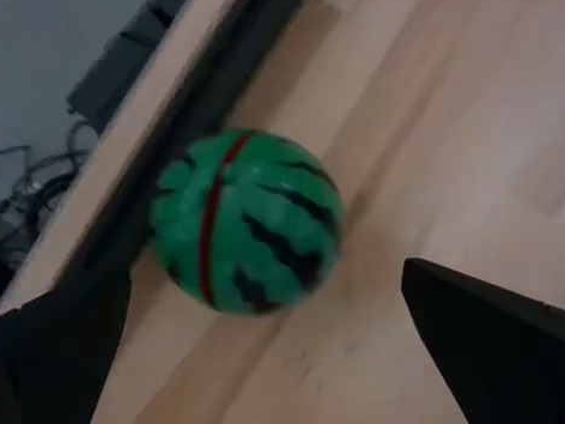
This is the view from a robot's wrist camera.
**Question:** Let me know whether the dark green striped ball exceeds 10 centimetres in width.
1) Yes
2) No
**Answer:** 2

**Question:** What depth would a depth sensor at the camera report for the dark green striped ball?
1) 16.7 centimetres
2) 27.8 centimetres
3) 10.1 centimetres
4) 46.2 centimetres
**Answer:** 3

